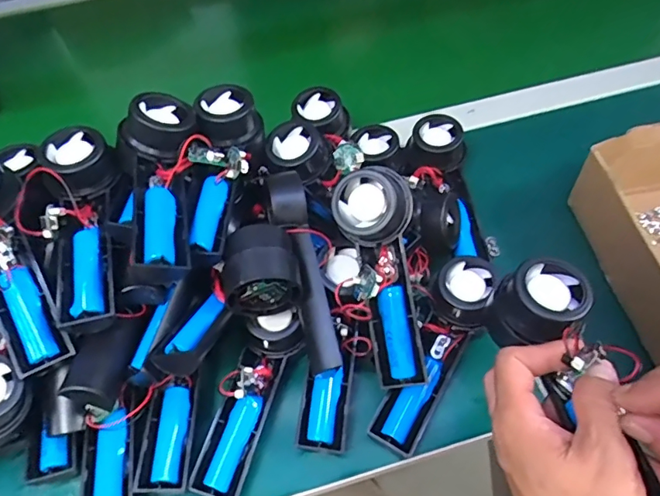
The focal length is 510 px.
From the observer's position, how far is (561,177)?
51.9 centimetres

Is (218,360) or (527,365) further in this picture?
(218,360)

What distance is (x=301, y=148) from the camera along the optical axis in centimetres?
43.2

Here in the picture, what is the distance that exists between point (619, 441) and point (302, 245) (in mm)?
230

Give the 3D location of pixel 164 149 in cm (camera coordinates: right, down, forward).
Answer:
(-12.5, -7.4, 38.5)

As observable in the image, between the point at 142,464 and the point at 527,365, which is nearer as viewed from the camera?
the point at 527,365

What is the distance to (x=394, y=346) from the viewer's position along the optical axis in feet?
1.212

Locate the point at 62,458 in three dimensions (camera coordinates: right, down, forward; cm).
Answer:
(-19.3, 15.1, 36.7)

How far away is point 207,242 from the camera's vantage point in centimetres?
36.4

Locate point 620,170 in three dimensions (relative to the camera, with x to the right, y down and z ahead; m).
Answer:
(0.268, -0.071, 0.470)

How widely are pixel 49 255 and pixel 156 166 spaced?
9.9cm

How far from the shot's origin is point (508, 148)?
1.730ft

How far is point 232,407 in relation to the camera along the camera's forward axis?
38.5 centimetres

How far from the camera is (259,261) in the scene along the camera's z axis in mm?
343

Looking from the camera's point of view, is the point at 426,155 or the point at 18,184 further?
the point at 426,155

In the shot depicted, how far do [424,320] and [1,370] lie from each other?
1.001ft

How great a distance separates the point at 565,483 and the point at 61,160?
1.260 ft

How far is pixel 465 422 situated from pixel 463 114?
32.8cm

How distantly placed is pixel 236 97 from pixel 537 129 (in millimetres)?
327

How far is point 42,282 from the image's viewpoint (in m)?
0.362

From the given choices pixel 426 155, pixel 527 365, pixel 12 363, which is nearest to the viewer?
pixel 527 365

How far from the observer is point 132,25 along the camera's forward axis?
0.887 meters

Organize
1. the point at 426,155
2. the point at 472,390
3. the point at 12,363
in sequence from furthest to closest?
1. the point at 426,155
2. the point at 472,390
3. the point at 12,363
